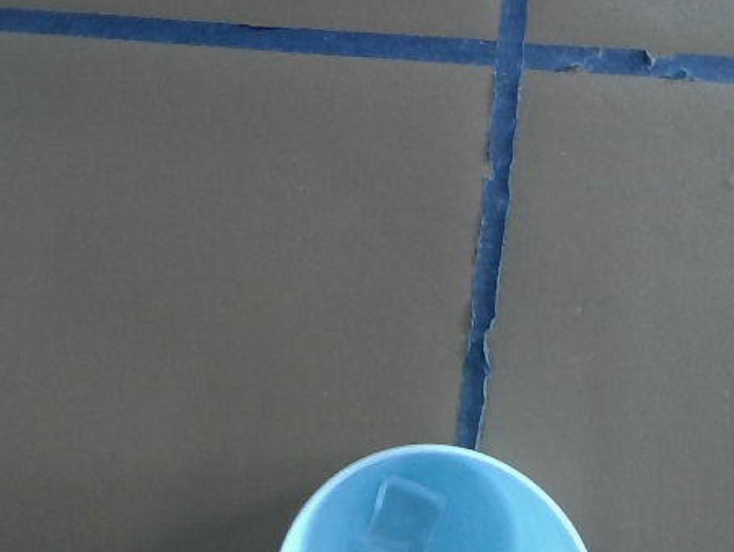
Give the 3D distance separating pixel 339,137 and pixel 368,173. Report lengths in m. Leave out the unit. 0.018
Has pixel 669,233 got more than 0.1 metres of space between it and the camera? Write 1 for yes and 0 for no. 1
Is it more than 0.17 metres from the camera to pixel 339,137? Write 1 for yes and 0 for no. 1
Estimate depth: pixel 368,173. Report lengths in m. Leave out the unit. 0.274
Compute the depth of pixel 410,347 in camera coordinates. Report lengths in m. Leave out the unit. 0.266
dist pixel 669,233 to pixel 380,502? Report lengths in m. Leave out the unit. 0.135
